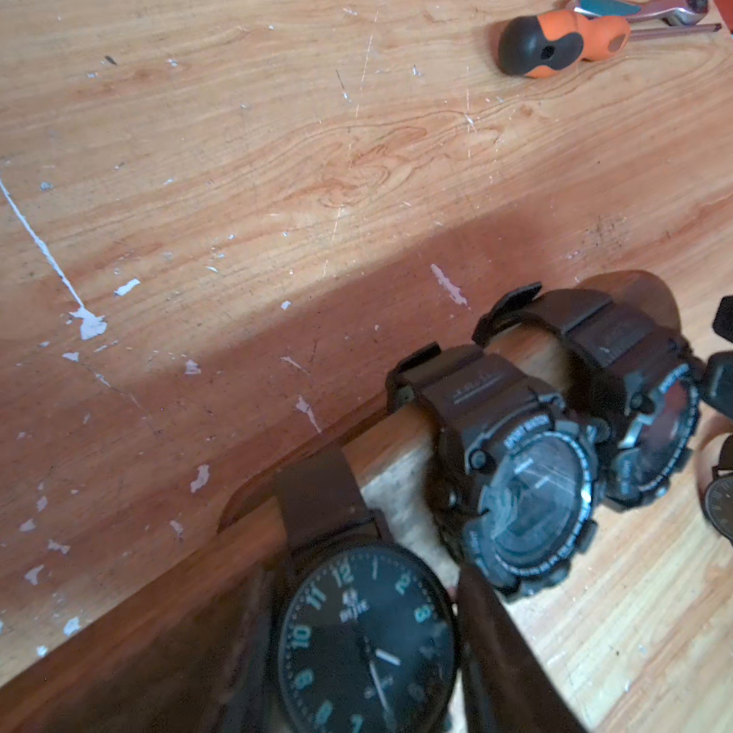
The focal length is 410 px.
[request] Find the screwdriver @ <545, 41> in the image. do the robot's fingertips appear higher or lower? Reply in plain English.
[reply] The robot's fingertips are lower in the image.
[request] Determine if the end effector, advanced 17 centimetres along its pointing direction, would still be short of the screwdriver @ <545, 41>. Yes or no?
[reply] yes
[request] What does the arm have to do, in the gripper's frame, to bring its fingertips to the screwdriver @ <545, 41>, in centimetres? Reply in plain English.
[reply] Measured from the fingertips in the end effector's frame, the screwdriver @ <545, 41> lies 11.0 centimetres to the right, 13.4 centimetres up and 23.8 centimetres forward.
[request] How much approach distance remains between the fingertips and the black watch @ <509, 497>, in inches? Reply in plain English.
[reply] Measured along the approach axis, the fingertips are short of the black watch @ <509, 497> by 0.7 inches.
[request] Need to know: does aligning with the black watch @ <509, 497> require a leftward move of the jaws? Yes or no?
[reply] no
